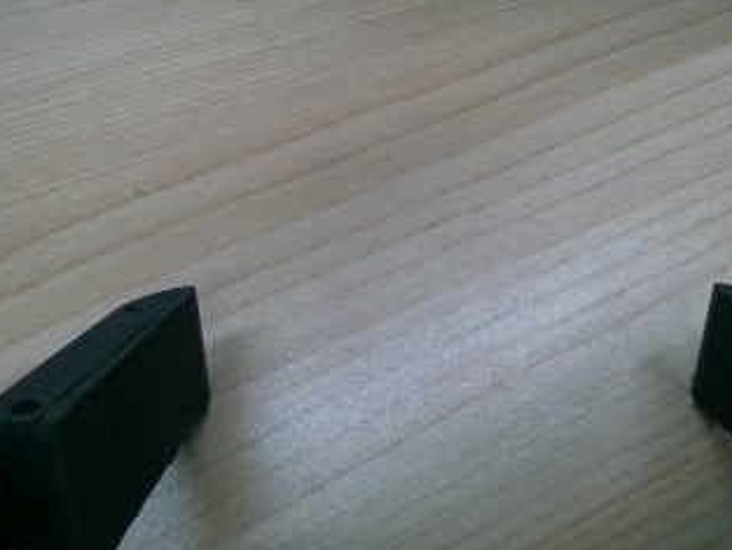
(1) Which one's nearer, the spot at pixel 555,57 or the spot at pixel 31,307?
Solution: spot at pixel 31,307
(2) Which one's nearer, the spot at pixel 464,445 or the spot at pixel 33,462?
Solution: spot at pixel 33,462
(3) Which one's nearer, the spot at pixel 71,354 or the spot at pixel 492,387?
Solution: spot at pixel 71,354
